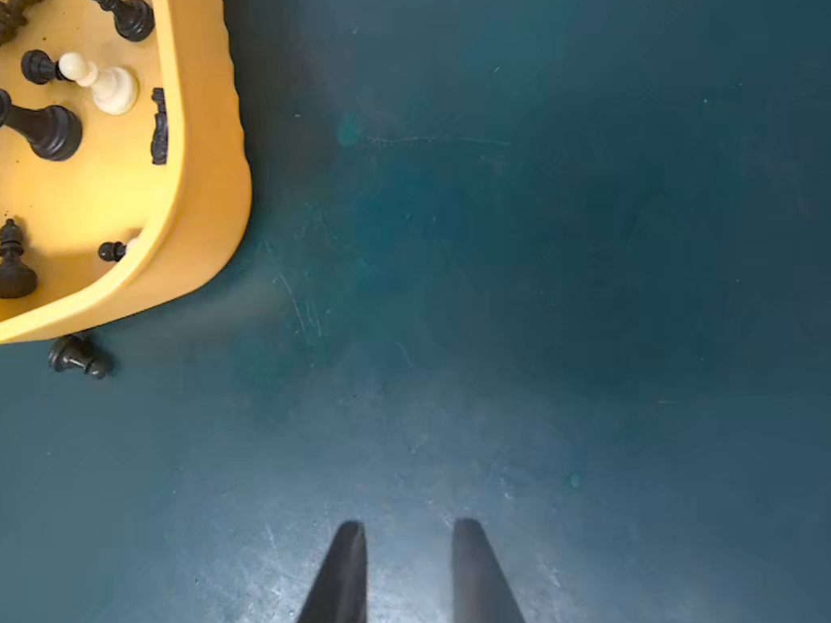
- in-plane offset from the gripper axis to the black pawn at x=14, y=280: 17.7 centimetres to the left; 3.7 centimetres down
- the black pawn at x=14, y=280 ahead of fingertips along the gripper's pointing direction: 15.7 centimetres
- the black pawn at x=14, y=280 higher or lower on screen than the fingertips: higher
